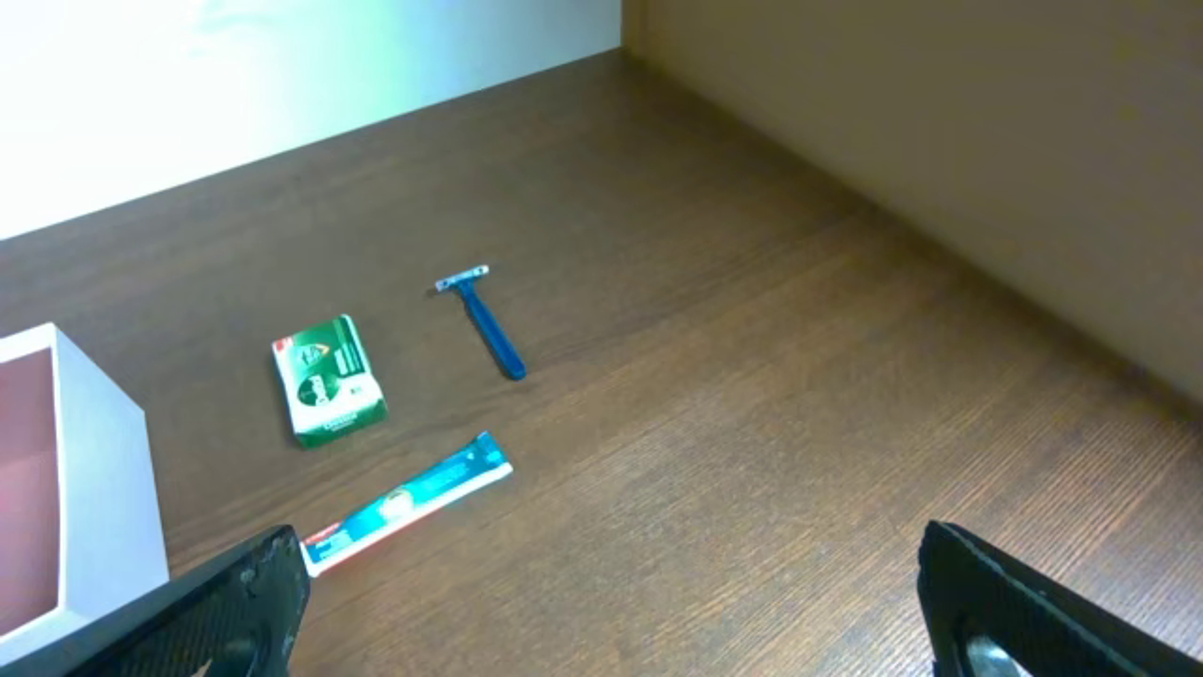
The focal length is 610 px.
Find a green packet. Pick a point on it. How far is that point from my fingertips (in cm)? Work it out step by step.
Where the fingertips would meet: at (594, 561), depth ≈ 9.5 cm
Green packet: at (331, 388), depth ≈ 40.3 cm
Ahead = object depth − fingertip depth = 40.3 − 9.5 = 30.8 cm
Right of the fingertips ≈ -17.5 cm
Down from the fingertips ≈ -0.1 cm
Distance = √(ahead² + right² + down²) = √(30.8² + (-17.5)² + (-0.1)²) = 35.4 cm
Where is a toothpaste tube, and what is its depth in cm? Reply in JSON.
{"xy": [478, 467], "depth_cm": 38.3}
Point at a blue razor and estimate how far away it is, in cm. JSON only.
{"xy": [457, 283], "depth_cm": 49.7}
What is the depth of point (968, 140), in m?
0.489
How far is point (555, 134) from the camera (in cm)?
66.1
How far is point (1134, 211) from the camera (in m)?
0.416
